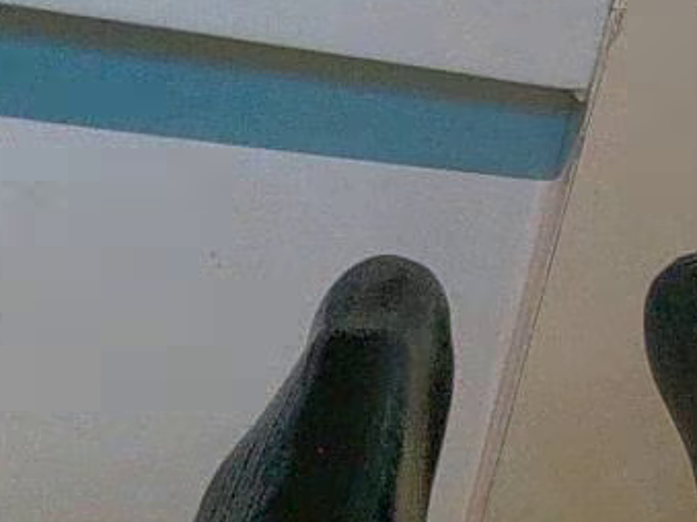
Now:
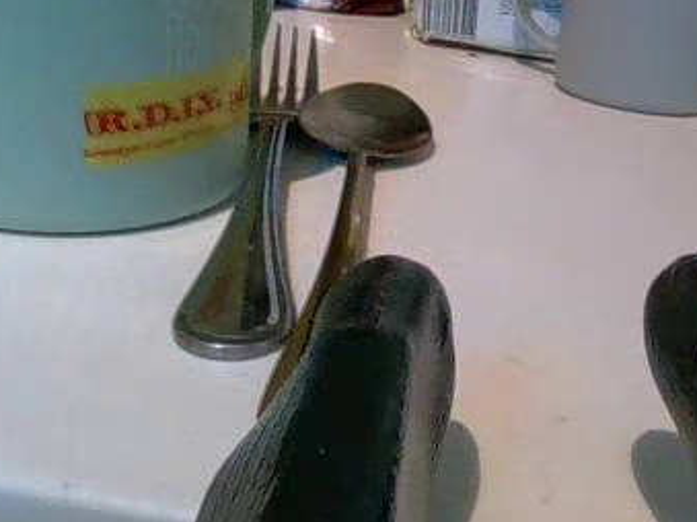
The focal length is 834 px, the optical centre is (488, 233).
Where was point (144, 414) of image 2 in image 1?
out of view
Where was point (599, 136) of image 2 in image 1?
out of view
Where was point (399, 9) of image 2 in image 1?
out of view
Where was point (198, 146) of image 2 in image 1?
out of view
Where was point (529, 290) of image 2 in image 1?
out of view
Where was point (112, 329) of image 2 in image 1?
out of view
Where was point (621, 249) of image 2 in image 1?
out of view
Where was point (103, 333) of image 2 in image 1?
out of view
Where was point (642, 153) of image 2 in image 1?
out of view
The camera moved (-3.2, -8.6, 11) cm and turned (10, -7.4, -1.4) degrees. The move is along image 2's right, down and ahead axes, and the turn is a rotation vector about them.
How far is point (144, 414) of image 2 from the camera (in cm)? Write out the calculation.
Match in image 1: out of view, so can't triangulate
Estimated depth ≈ 12.4 cm
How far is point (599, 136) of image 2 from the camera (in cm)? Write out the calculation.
Match in image 1: out of view, so can't triangulate
Estimated depth ≈ 31.4 cm
